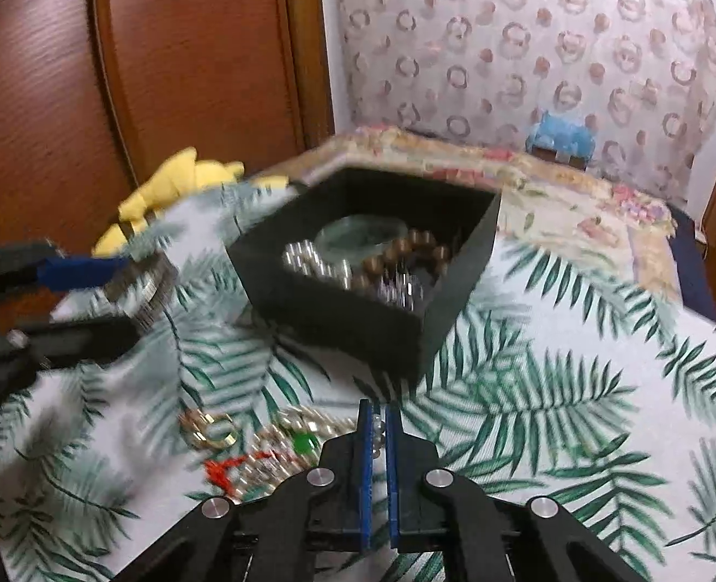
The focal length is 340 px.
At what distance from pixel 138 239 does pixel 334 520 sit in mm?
413

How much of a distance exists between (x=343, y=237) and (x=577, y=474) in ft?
0.77

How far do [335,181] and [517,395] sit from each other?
199mm

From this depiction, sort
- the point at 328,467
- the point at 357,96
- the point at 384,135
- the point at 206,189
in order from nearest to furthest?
1. the point at 328,467
2. the point at 206,189
3. the point at 384,135
4. the point at 357,96

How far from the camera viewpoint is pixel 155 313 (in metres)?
0.11

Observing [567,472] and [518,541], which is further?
[567,472]

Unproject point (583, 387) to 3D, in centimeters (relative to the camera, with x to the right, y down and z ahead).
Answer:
(12.6, 5.1, 15.2)

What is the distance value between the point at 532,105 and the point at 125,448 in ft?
6.80

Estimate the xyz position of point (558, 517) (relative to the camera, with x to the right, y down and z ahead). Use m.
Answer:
(0.045, 0.050, 0.052)

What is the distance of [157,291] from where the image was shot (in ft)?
0.39

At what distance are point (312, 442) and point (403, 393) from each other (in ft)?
0.17

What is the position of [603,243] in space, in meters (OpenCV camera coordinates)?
(0.648, -0.149, 0.716)

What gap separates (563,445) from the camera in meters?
0.13

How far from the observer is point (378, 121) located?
207.2 cm

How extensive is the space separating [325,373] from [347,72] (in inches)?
91.37

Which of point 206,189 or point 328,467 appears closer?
point 328,467

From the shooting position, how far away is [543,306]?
19.9 centimetres

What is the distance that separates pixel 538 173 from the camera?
3.367 feet

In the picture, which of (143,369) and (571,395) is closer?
(571,395)

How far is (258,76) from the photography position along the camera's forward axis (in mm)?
1006

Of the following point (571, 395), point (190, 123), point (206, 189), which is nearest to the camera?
point (571, 395)

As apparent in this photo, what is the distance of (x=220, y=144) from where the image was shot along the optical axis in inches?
38.81

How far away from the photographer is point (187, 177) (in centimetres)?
62.5
